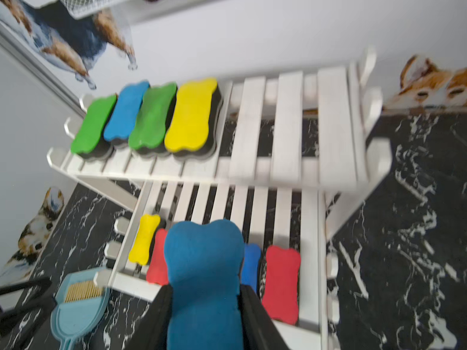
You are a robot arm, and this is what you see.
### What is the depth value of the yellow eraser at (x=139, y=254)?
29.5 cm

### the red end eraser at (x=282, y=259), width
3.4 cm

### Identify the one closer to the camera: the blue eraser at (x=119, y=127) or the red end eraser at (x=282, y=259).
the blue eraser

